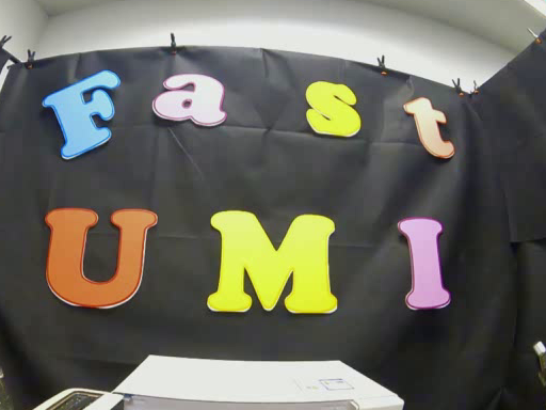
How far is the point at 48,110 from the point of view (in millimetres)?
897

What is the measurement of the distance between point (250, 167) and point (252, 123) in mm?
171

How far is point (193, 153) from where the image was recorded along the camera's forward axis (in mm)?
933

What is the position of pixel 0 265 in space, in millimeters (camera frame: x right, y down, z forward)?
(-699, 150, 665)

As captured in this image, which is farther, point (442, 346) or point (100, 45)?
point (100, 45)

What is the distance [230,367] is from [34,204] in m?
0.712

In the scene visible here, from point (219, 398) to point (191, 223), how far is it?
0.570m

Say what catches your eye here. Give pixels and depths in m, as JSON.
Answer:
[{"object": "microwave oven", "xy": [247, 380], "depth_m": 0.442}]

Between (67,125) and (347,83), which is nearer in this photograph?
(67,125)

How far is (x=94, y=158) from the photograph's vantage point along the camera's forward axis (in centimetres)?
86.6

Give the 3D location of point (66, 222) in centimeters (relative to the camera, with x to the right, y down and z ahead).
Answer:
(-52.6, 3.5, 76.4)

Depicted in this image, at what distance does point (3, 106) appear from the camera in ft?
2.722

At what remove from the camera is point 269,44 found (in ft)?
3.940

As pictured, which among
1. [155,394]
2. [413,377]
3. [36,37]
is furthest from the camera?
[36,37]

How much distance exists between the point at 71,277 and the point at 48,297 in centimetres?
8.8

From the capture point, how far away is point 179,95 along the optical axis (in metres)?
1.008

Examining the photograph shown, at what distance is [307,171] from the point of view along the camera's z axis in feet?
3.212

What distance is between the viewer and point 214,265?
816 millimetres
